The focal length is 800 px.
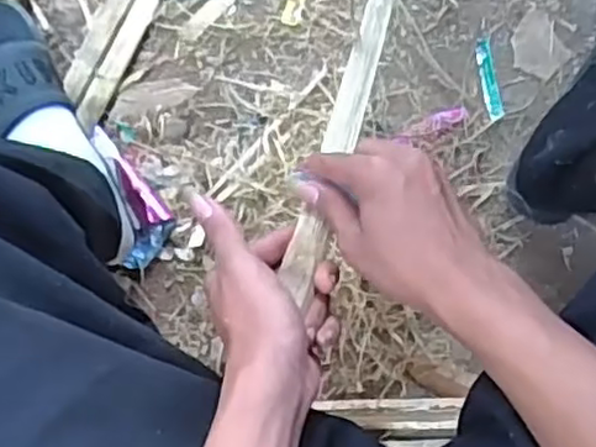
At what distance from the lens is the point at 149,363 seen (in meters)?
0.422

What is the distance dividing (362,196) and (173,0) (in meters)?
0.521

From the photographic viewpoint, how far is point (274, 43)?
2.965ft

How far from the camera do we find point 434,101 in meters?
0.878

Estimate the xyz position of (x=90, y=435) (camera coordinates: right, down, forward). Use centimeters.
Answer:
(-9.8, 10.3, 39.0)

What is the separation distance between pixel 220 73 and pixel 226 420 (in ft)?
1.823

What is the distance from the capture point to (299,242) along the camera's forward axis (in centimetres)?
49.8

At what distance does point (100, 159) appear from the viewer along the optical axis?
82.5 cm

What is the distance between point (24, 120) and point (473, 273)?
0.515m

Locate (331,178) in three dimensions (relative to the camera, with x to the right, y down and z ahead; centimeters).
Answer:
(2.3, -2.6, 49.3)

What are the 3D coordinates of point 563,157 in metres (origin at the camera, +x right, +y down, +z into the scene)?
(0.240, -0.058, 0.705)

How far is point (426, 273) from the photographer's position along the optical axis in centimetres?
42.8

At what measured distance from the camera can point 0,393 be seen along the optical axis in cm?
37.7

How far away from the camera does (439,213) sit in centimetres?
45.2

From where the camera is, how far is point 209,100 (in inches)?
35.10

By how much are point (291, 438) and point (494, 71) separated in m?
0.577
